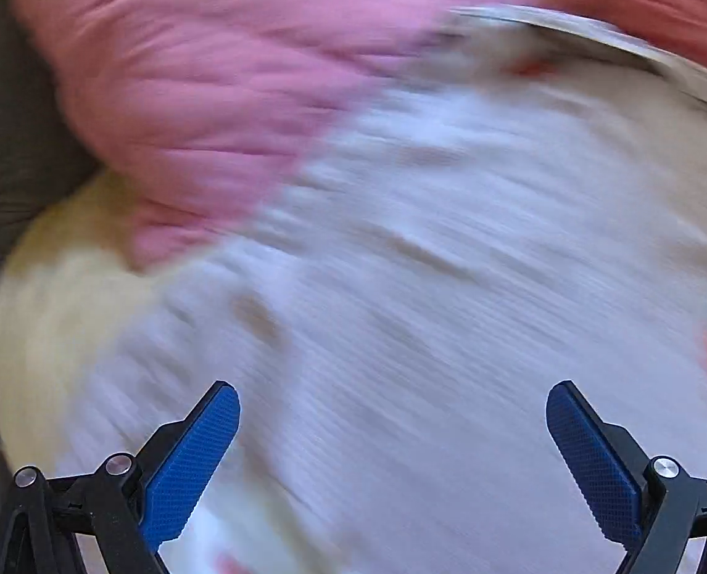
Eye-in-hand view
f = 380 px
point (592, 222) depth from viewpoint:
19.2 centimeters
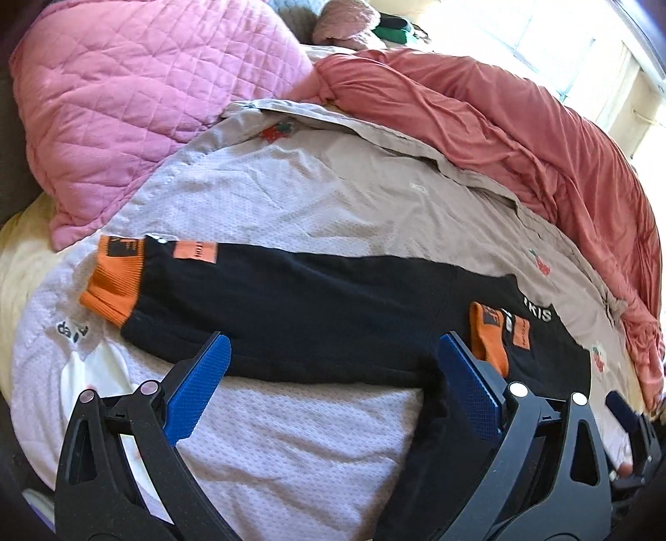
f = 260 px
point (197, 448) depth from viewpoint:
12.4 centimeters
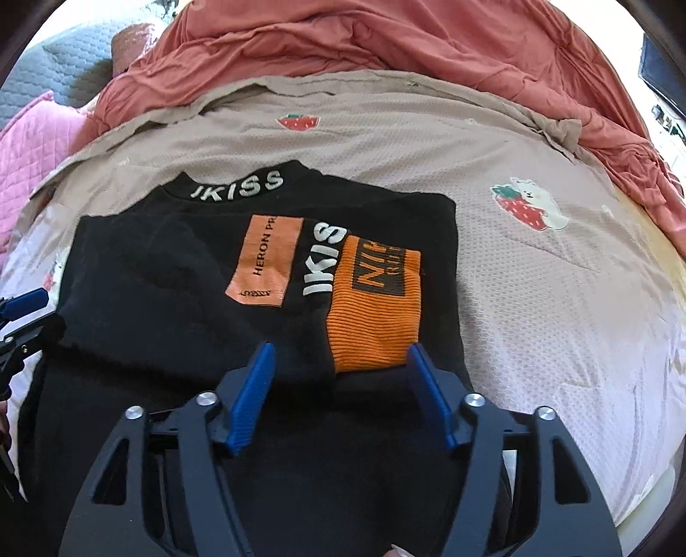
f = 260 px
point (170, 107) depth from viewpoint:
33.8 centimeters
